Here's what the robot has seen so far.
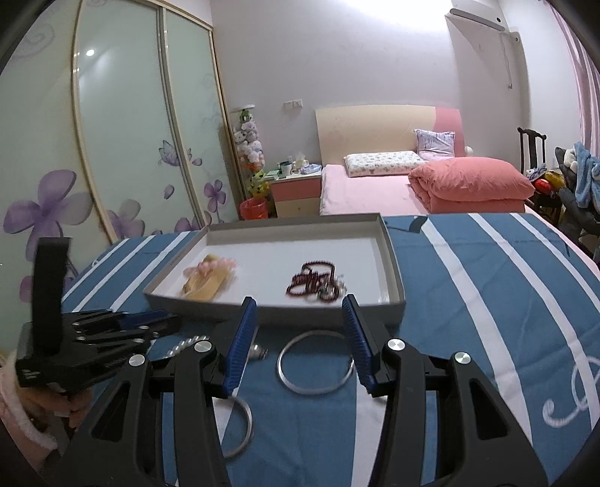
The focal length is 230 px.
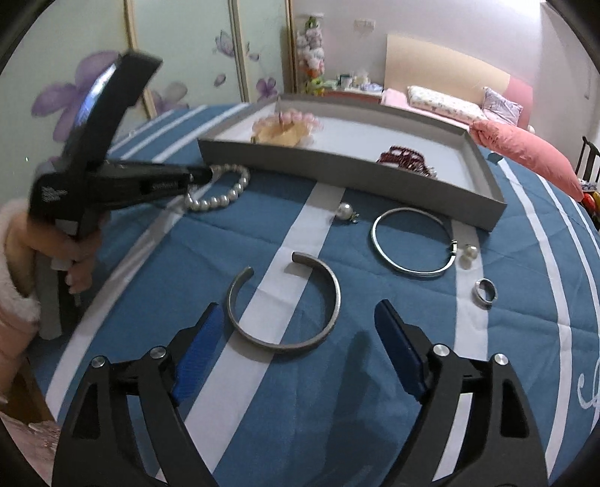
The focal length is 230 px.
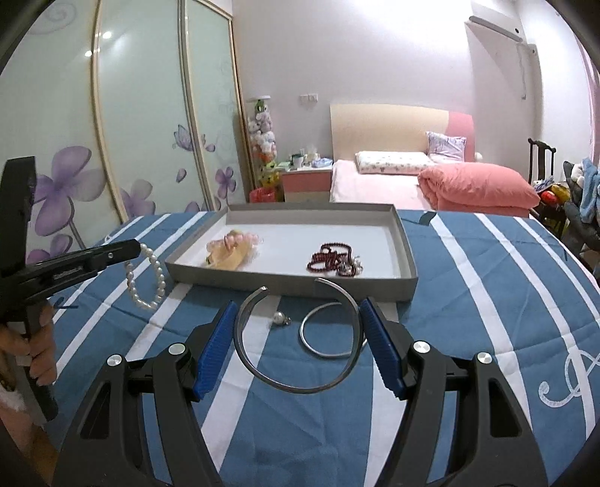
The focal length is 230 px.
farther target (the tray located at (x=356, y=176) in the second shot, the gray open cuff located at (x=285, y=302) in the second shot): The tray.
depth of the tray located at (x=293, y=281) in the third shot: 247 mm.
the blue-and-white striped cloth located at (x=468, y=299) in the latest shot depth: 215 mm.
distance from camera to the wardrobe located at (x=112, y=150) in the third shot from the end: 824 mm.
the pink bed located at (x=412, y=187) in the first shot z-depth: 1368 mm.
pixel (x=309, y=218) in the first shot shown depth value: 394 mm.
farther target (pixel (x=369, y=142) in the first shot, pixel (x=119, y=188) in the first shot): Pixel (x=369, y=142) in the first shot.
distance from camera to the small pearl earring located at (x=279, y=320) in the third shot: 227 mm.
